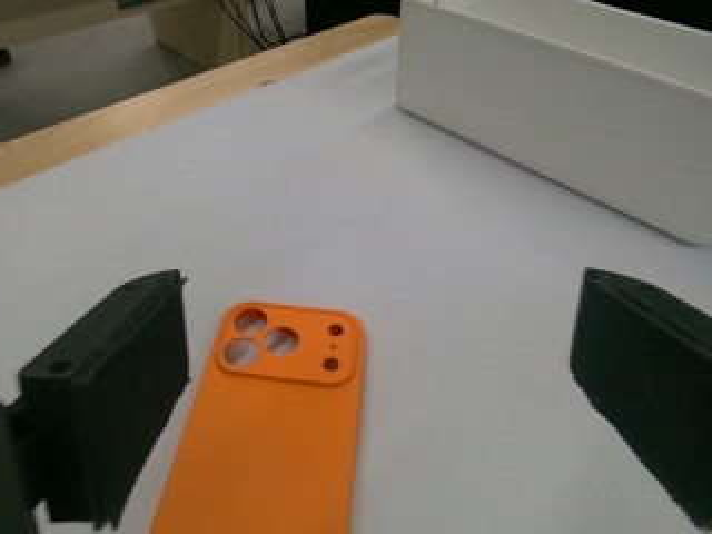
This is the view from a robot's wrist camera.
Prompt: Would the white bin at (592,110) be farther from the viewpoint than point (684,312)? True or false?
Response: true

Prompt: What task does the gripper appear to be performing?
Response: The gripper appears to be positioning its open fingers to pick up the flat item on the table.

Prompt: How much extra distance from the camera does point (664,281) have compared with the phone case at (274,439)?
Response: 10 centimetres

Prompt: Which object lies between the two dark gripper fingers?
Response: An orange phone case lies on the white surface between the two gripper fingers.

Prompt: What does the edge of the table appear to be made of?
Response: The edge of the table appears to be made of light-coloured wood.

